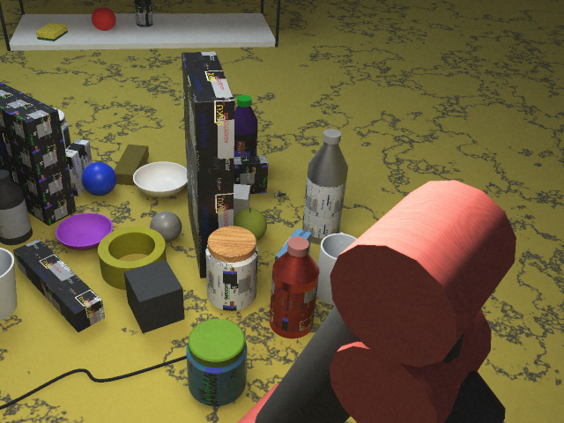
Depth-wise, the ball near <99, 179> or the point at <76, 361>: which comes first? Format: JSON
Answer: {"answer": "point at <76, 361>"}
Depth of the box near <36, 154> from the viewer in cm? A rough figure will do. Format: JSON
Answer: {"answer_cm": 100}
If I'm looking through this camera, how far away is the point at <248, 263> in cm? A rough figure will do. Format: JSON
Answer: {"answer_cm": 89}
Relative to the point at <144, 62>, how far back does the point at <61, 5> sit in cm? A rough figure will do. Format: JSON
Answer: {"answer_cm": 37}
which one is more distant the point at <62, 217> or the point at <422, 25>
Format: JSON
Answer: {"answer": "point at <422, 25>"}
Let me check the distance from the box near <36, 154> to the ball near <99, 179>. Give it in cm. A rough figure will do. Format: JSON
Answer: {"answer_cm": 15}
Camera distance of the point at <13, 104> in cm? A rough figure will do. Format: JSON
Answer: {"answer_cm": 101}
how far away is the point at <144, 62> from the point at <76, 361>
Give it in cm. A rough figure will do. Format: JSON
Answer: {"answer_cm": 111}
